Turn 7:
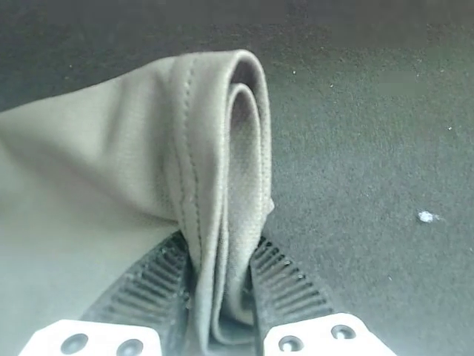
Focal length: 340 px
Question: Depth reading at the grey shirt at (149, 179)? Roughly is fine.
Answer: The range from the camera to the grey shirt at (149, 179) is 13 centimetres.

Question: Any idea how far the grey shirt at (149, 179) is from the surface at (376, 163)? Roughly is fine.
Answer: The grey shirt at (149, 179) and the surface at (376, 163) are 13 centimetres apart.

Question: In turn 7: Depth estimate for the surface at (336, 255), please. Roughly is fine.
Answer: The surface at (336, 255) sits 17 centimetres from the camera.

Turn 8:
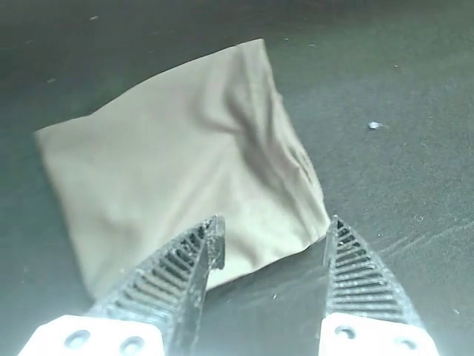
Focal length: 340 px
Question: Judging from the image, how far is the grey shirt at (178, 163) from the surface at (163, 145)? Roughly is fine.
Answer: The distance of the grey shirt at (178, 163) from the surface at (163, 145) is about 2 centimetres.

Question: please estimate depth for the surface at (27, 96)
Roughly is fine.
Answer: Looking through the camera, the surface at (27, 96) is about 26 centimetres away.

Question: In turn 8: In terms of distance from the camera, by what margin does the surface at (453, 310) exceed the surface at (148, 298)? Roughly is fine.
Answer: The camera's distance to the surface at (453, 310) is greater than its distance to the surface at (148, 298) by 18 centimetres.

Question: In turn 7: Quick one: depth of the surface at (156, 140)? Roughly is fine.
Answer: The surface at (156, 140) has a depth from the camera of 13 centimetres.

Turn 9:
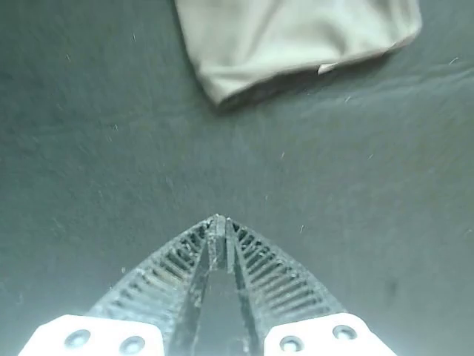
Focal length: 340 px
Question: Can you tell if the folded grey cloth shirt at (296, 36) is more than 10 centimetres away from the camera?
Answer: Yes.

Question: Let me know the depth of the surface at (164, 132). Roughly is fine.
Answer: The surface at (164, 132) lies at roughly 28 centimetres from the camera.

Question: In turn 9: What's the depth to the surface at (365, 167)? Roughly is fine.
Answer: From where the picture was taken, the surface at (365, 167) is about 29 centimetres away.

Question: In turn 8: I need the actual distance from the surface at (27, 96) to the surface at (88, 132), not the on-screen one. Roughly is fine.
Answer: Measured in 3D, the distance from the surface at (27, 96) to the surface at (88, 132) is 6 centimetres.

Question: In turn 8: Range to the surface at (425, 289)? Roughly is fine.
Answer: Measured from the camera, the surface at (425, 289) is 27 centimetres away.

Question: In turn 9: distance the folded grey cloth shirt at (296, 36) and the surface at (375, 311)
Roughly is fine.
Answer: The 3D distance between the folded grey cloth shirt at (296, 36) and the surface at (375, 311) comes to 24 centimetres.

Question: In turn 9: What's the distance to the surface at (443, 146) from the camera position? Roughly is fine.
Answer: The camera is separated from the surface at (443, 146) by 29 centimetres.

